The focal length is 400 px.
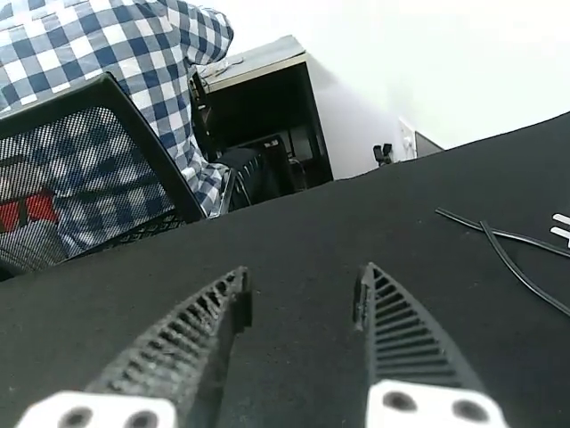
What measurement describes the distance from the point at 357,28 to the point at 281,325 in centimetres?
106.4

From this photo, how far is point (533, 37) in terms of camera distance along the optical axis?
55.2 cm

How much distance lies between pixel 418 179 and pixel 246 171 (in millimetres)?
421

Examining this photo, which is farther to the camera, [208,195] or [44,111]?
[208,195]

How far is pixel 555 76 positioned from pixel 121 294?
59.0 centimetres

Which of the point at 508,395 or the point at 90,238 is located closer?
the point at 508,395

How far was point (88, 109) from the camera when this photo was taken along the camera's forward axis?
0.52m

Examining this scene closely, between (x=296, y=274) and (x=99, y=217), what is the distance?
0.41m

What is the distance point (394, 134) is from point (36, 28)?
907mm

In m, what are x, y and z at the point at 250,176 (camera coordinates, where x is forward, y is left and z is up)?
(0.768, 0.055, 0.060)

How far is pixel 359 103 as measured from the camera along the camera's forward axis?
1.25 m

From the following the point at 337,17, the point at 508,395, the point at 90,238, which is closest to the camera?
the point at 508,395

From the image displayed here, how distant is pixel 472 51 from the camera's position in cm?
69.7

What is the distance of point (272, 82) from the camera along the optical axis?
114.5cm

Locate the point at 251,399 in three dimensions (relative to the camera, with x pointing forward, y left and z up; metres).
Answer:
(0.247, 0.017, -0.116)

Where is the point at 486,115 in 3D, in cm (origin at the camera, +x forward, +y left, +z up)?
(69.9, -35.6, 16.0)

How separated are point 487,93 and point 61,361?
0.71 m

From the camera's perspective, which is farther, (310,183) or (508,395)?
(310,183)

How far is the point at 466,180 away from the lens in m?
0.36

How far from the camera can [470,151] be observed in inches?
15.60

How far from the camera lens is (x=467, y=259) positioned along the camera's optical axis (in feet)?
0.94

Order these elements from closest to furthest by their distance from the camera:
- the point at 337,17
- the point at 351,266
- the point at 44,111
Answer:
the point at 351,266 < the point at 44,111 < the point at 337,17

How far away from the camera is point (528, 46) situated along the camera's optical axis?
1.854 ft
